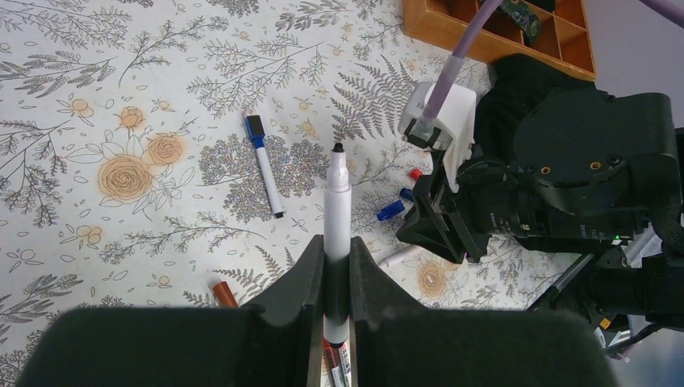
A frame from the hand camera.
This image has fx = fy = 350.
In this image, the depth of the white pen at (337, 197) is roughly 4.3 inches.
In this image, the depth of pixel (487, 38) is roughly 18.5 inches.
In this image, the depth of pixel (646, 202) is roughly 7.6 inches.
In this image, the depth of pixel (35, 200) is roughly 10.3 inches.
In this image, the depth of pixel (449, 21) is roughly 17.3 inches.
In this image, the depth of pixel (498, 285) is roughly 17.3 inches.
